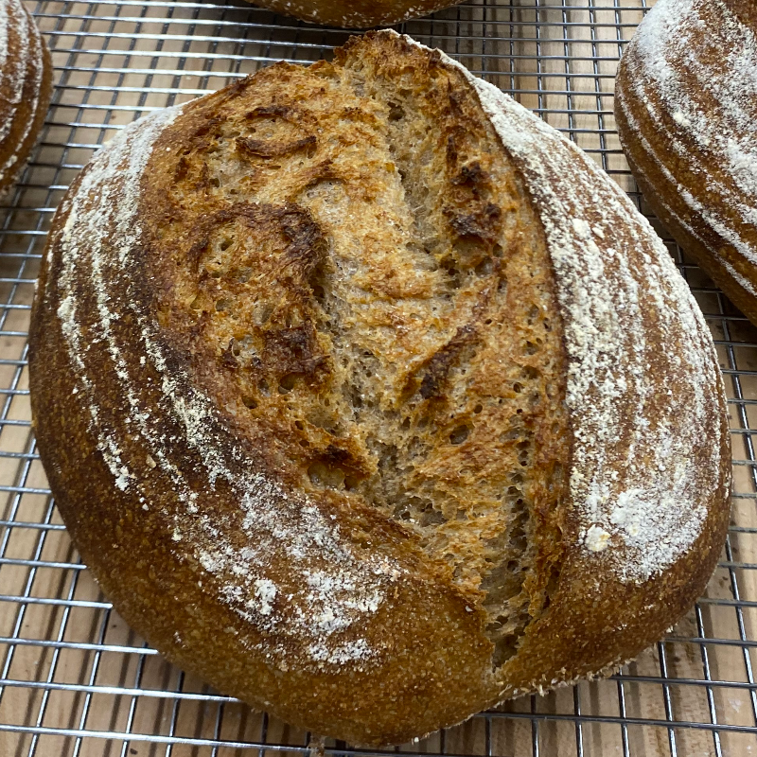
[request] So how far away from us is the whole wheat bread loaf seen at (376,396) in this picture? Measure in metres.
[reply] Close to 0.336 m.
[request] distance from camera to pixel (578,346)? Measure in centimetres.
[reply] Somewhere near 33.7 cm.
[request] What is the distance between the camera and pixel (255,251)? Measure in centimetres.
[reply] Approximately 35.1 cm.
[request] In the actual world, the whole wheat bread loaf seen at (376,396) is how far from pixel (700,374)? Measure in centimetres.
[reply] About 11.1 cm apart.
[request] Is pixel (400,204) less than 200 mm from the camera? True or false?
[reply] False.
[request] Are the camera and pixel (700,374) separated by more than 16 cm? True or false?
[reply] True.
